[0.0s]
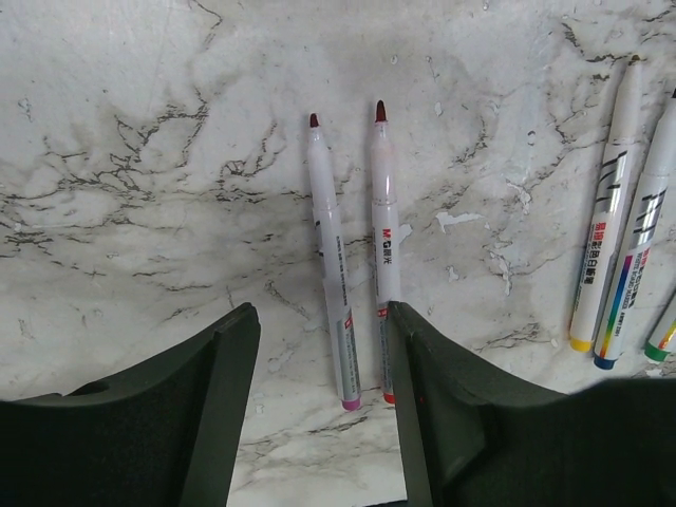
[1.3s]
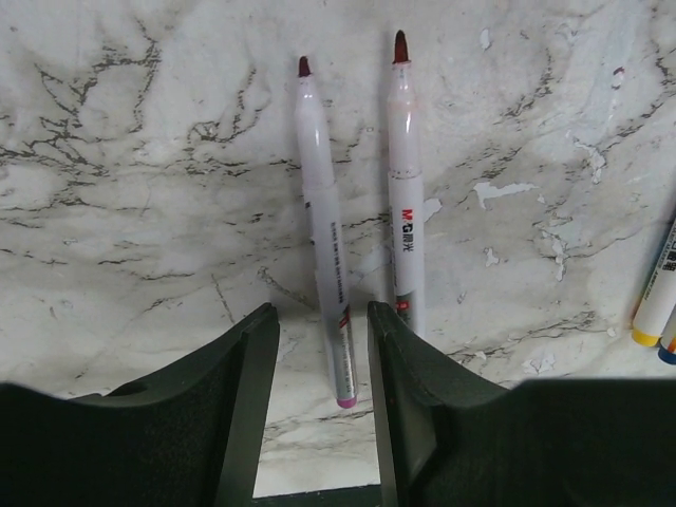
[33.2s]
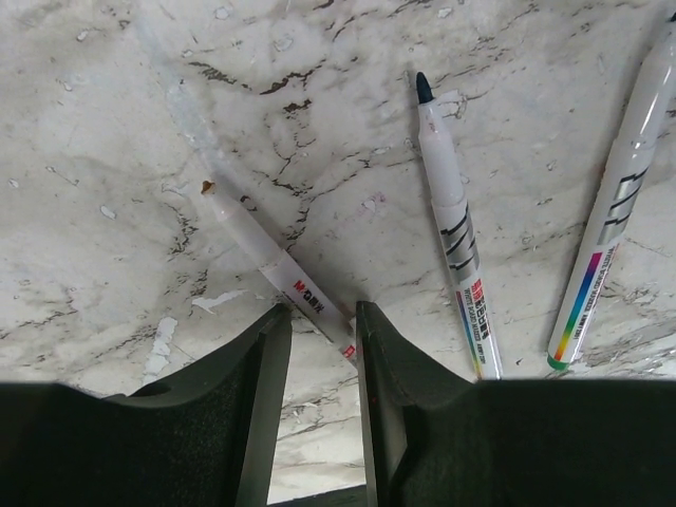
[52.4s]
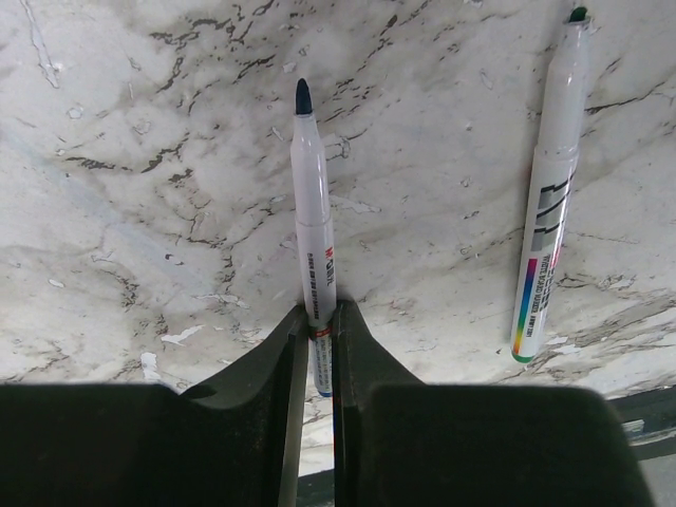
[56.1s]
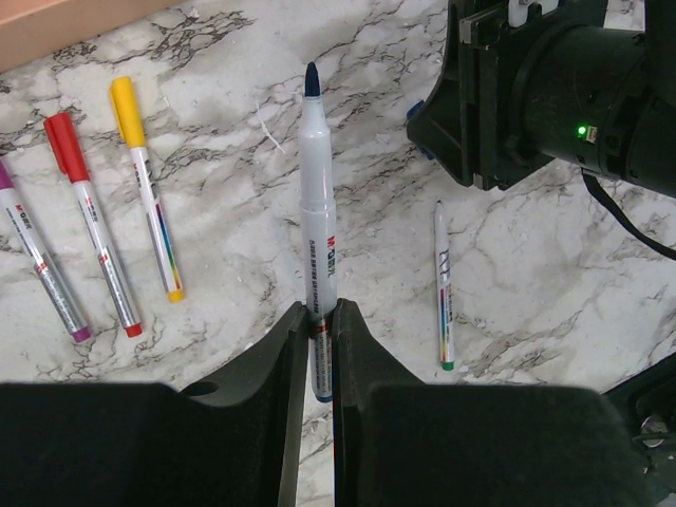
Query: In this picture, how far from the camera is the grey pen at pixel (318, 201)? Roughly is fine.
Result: 11 cm
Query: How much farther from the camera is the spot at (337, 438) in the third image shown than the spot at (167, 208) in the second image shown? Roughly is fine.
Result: 9 cm
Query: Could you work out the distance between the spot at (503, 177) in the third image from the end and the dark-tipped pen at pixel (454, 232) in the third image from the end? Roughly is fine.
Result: 2 cm
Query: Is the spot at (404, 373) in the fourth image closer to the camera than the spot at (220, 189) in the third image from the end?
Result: yes
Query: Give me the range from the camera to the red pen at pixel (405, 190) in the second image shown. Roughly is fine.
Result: 12 cm
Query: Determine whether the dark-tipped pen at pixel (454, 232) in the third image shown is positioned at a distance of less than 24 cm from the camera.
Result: yes
